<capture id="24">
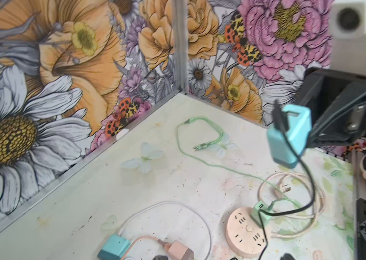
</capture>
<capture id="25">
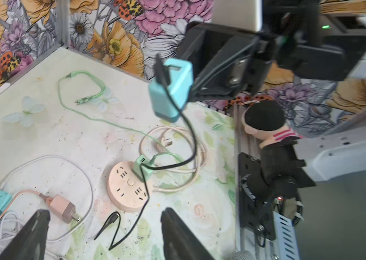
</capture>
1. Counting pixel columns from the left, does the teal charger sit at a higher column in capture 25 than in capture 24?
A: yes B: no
B
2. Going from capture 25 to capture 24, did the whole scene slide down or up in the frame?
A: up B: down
B
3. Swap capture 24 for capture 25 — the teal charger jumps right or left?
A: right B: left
B
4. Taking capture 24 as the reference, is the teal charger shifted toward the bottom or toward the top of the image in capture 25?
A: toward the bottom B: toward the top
B
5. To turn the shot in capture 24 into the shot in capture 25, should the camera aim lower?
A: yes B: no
A
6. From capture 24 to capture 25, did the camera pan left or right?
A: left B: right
B
